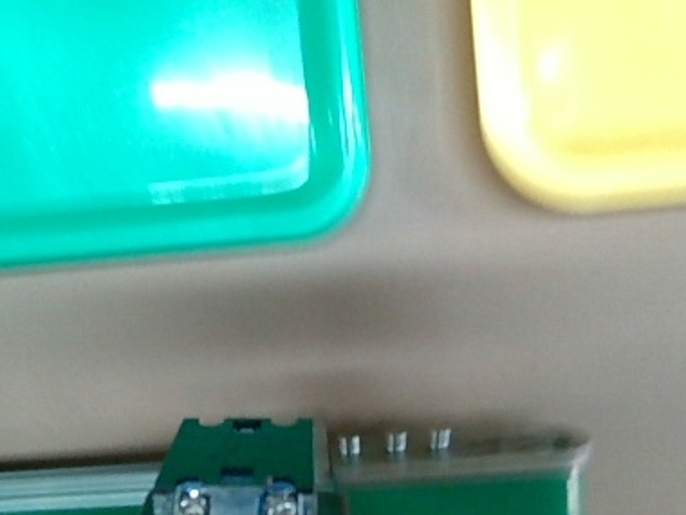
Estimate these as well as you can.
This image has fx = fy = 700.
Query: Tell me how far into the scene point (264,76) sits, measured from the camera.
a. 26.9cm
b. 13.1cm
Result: a
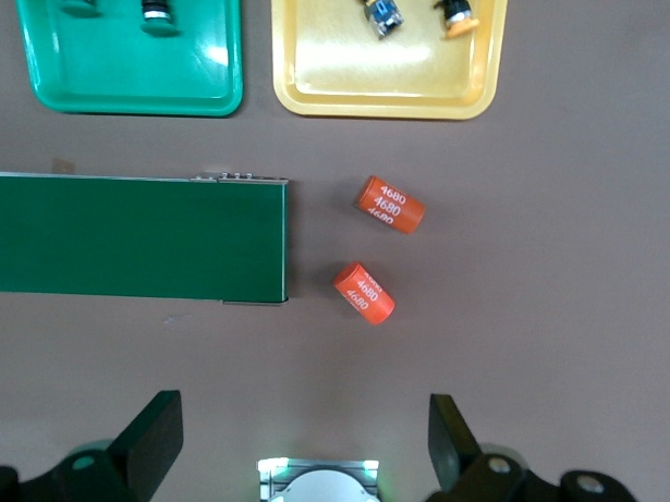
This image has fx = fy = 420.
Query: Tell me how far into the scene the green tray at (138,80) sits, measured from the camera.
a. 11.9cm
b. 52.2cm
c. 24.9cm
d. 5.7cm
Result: b
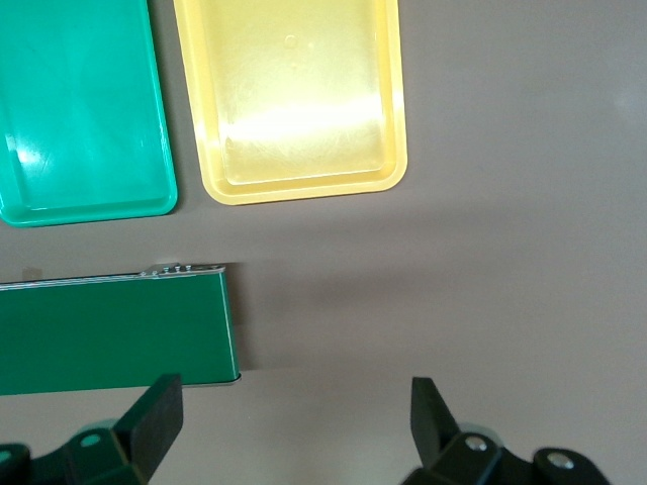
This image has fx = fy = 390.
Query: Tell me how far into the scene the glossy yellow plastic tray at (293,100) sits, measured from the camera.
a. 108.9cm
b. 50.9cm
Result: b
